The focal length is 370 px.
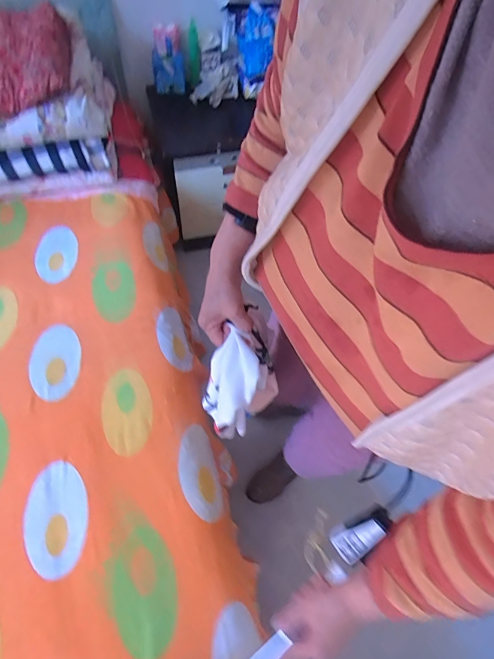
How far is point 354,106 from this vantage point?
0.206 metres

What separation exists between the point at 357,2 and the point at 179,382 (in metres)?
0.804

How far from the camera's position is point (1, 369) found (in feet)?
2.853

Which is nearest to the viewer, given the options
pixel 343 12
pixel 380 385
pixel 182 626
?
pixel 343 12

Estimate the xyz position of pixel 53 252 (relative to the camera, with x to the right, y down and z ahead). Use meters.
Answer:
(-0.567, -0.225, 1.079)

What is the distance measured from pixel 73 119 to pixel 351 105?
1098mm

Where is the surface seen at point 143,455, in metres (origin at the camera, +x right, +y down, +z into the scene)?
(-0.224, 0.272, 0.800)

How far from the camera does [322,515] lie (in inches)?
45.89

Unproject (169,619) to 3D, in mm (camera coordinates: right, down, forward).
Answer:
(-141, 524, 669)

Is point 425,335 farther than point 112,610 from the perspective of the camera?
No

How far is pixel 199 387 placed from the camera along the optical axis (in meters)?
0.926

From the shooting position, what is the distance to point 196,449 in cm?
81.5

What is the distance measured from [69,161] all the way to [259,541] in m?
1.282

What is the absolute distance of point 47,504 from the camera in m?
0.710

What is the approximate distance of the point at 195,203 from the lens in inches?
62.88

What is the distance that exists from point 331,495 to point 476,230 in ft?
3.942

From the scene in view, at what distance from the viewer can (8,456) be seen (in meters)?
0.782

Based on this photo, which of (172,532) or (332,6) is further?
(172,532)

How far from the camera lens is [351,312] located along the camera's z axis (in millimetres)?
276

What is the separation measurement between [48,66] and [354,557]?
1254mm

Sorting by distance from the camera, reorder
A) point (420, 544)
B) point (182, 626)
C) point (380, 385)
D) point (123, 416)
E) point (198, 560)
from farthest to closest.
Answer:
1. point (123, 416)
2. point (198, 560)
3. point (182, 626)
4. point (420, 544)
5. point (380, 385)

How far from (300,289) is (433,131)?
0.152m

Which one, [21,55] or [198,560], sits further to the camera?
[21,55]
